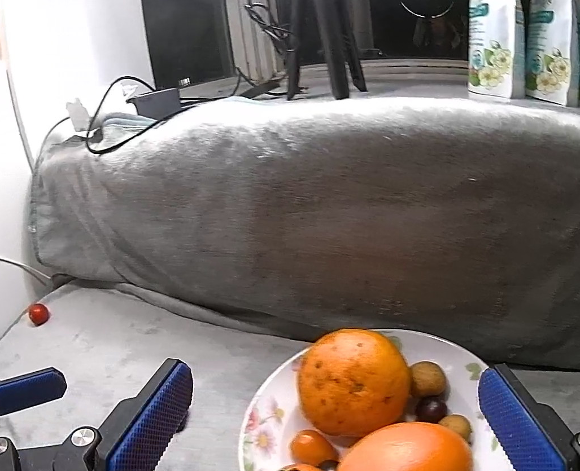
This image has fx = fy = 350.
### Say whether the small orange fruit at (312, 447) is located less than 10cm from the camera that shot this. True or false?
false

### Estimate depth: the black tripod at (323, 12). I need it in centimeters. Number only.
27.3

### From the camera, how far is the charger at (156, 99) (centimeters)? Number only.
39.8

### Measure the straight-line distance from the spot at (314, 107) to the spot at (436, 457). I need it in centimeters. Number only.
22.4

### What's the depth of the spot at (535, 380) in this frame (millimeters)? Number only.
204

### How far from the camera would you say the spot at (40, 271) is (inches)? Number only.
18.3

